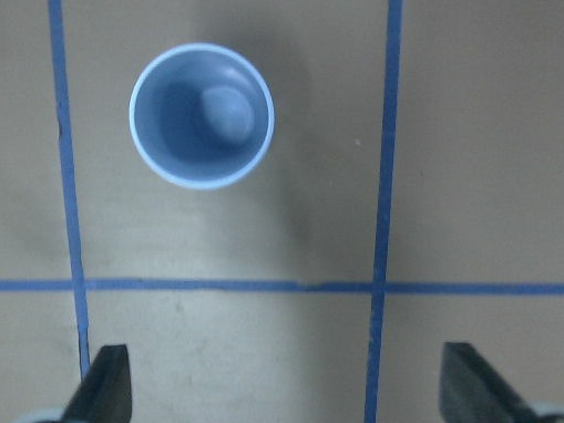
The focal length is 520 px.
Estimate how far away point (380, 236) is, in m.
0.396
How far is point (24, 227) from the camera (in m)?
0.409
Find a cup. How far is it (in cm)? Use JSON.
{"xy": [202, 114], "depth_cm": 38.0}
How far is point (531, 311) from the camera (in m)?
0.404
